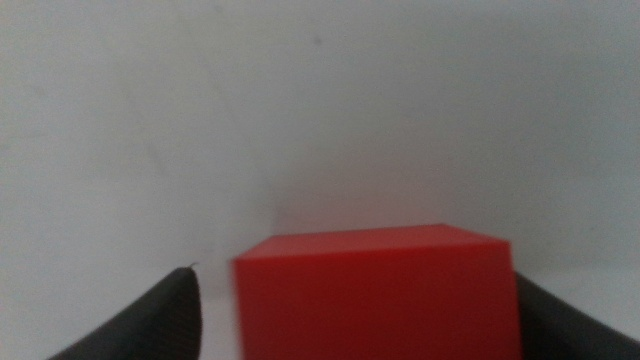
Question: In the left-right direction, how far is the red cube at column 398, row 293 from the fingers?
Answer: right by 1.0cm

